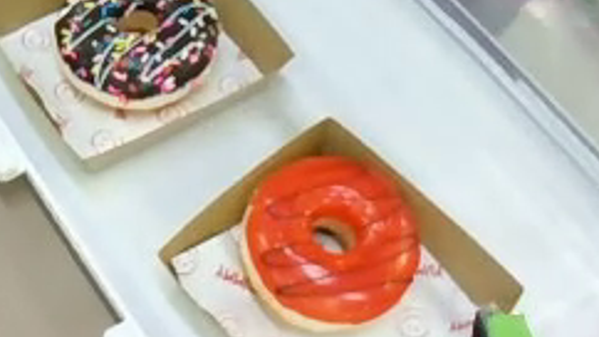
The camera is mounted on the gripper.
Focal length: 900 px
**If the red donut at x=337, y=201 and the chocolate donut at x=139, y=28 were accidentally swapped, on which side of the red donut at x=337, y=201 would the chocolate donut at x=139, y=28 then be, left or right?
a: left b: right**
b

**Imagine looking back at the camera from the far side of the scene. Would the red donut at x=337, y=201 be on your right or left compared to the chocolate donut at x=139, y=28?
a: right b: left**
b

